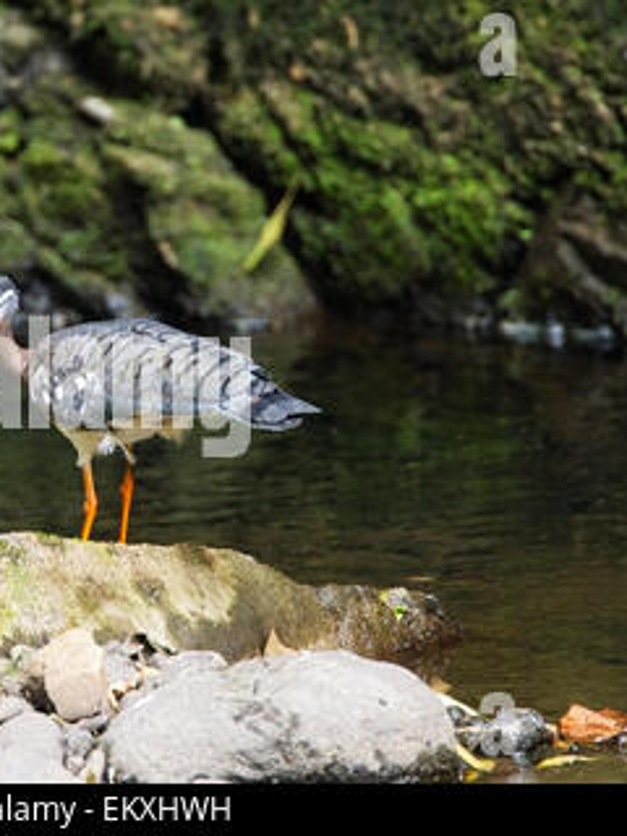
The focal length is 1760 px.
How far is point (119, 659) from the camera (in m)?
5.49
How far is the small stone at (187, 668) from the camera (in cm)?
553.1
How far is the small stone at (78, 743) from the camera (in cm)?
500.4
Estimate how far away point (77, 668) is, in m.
5.15
